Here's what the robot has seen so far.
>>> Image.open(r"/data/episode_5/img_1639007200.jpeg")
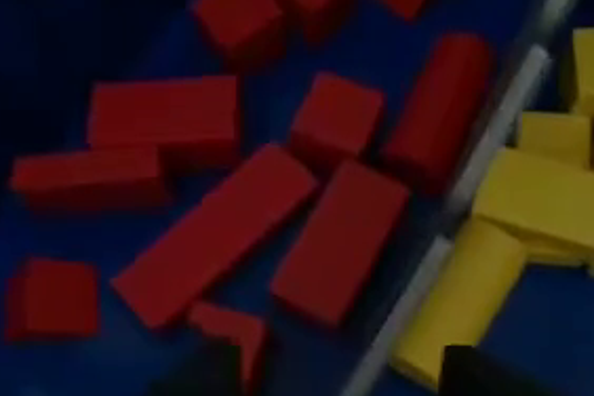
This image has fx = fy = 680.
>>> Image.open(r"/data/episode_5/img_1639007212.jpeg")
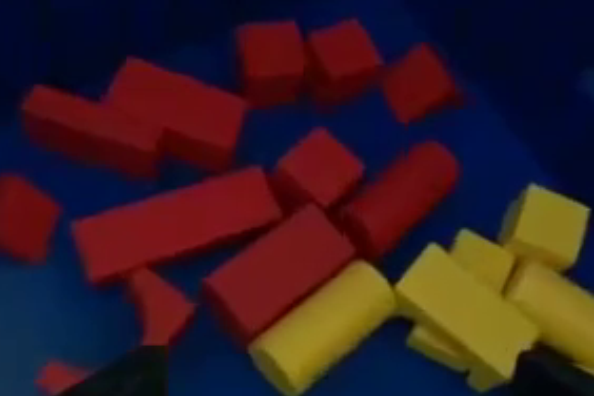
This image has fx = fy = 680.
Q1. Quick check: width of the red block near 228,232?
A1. 0.030 m

